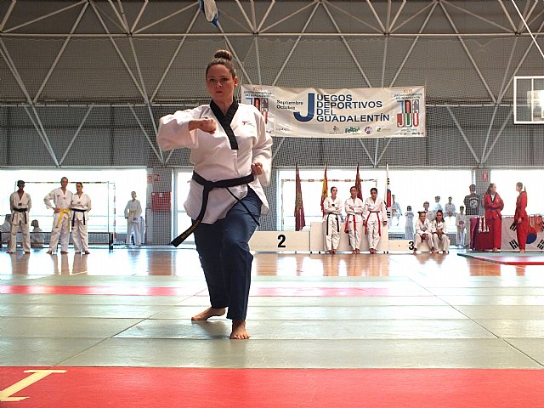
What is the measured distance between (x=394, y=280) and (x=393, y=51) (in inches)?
552

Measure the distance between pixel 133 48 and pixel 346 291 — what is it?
14.3 metres

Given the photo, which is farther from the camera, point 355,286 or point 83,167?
point 83,167

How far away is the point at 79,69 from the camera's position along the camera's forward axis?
20688mm

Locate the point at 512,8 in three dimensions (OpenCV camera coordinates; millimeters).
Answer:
(7098, -5771, 19844)

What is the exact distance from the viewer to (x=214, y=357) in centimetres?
320

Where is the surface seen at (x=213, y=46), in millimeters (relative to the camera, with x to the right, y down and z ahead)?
(-1770, -4794, 20484)

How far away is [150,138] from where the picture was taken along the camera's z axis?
880 inches

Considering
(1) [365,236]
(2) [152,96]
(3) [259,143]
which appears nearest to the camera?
(3) [259,143]

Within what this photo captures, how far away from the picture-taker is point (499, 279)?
766 cm

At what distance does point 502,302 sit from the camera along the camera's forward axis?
5391mm

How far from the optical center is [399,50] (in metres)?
20.4

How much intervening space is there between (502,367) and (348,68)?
18253 millimetres

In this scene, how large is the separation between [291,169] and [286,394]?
1985cm

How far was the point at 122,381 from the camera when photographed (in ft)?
8.84

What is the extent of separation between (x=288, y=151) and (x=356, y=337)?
18.2 metres

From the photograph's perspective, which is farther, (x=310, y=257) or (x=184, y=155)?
(x=184, y=155)

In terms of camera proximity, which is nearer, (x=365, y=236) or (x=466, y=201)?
(x=365, y=236)

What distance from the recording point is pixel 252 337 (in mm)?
3764

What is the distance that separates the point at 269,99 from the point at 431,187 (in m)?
8.75

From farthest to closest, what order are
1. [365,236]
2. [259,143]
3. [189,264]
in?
1. [365,236]
2. [189,264]
3. [259,143]

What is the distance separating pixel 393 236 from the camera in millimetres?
23141

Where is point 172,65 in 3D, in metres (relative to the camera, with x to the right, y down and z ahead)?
(-3.05, -4.22, 20.56)
